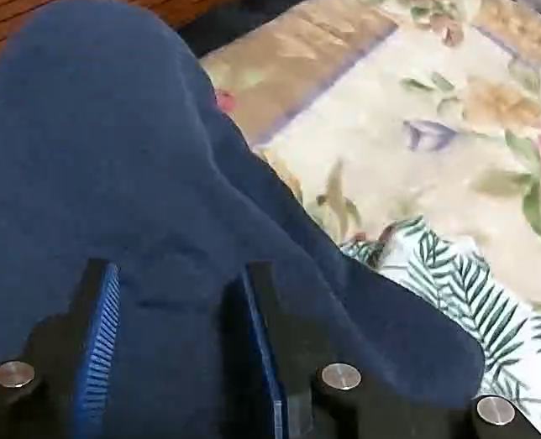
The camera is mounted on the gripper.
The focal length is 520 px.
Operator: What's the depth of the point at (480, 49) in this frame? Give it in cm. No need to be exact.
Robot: 85 cm
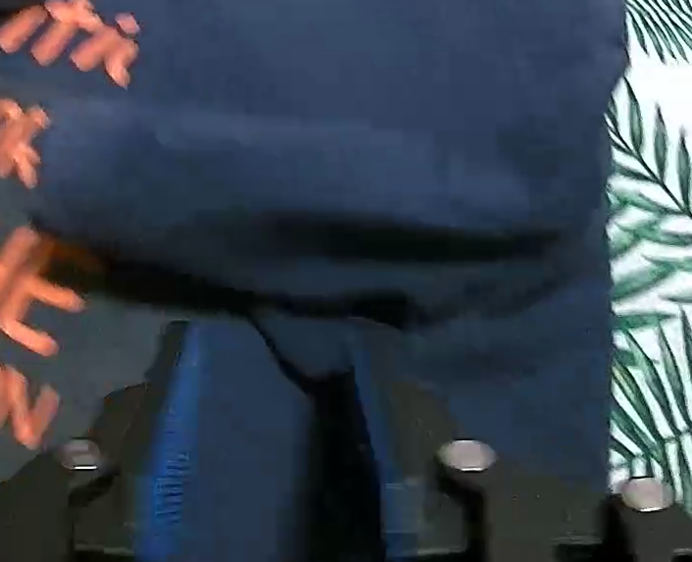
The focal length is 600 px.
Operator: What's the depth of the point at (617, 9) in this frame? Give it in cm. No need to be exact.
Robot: 18 cm
